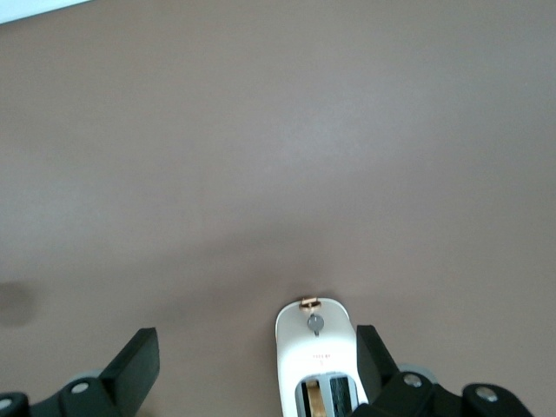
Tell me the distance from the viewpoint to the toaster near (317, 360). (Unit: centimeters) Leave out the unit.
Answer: 48.3
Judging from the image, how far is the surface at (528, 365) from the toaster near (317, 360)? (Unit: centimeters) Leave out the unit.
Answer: 45.7
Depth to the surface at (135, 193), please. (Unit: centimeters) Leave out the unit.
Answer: 61.2
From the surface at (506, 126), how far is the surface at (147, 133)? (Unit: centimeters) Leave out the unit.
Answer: 63.8
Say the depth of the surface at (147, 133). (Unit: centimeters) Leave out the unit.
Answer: 60.0
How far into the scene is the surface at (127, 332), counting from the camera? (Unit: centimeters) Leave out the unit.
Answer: 64.3
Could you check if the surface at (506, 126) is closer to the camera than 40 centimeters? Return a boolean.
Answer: False
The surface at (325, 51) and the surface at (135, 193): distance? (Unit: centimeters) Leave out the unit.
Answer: 42.1
